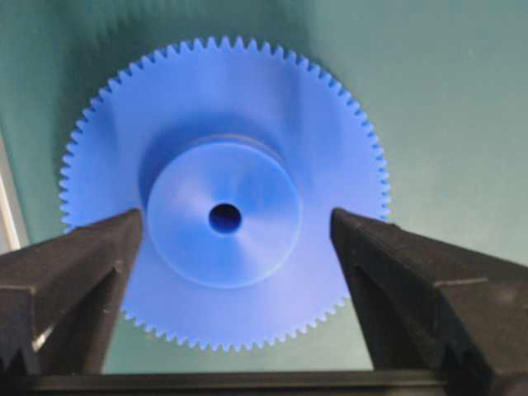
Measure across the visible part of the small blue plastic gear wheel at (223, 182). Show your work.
Real size: about 12.5 cm
Edges: (141, 58), (315, 321)
Size in pixels = sqrt((315 - 141)^2 + (321 - 58)^2) = 315 px
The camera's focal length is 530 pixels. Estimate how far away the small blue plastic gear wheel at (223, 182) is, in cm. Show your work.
Depth = focal length * real size / size in pixels = 530 * 12.5 / 315 = 21.0 cm
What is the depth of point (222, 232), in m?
0.198
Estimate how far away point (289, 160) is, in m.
0.199
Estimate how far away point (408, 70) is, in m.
0.206
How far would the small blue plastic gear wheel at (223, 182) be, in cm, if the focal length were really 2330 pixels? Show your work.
Depth = focal length * real size / size in pixels = 2330 * 12.5 / 315 = 92.5 cm
